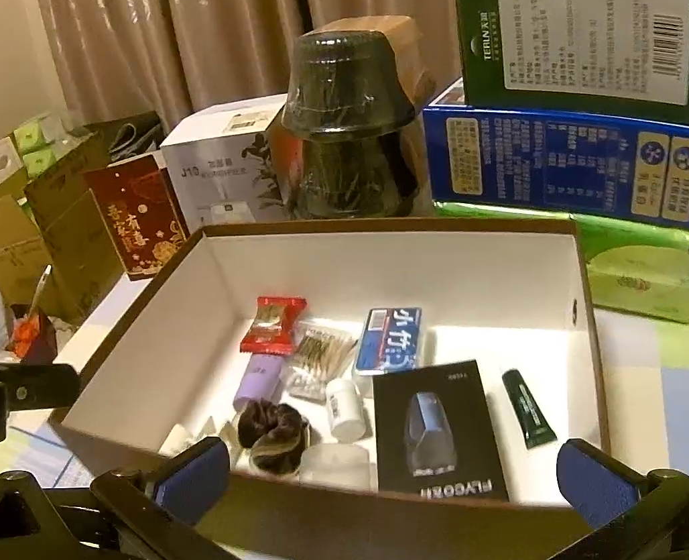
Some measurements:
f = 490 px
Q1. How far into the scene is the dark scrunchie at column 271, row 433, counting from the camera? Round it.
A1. 36 centimetres

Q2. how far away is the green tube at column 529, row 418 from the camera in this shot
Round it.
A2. 35 centimetres

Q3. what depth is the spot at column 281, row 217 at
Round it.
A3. 53 centimetres

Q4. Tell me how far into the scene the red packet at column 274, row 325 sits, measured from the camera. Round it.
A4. 45 centimetres

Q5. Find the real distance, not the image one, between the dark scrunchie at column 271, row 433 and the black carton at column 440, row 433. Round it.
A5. 12 centimetres

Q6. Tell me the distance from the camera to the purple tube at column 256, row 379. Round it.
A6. 41 centimetres

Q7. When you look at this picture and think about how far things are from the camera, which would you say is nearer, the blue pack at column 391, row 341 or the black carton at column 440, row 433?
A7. The black carton

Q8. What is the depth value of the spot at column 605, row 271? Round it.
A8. 41 centimetres

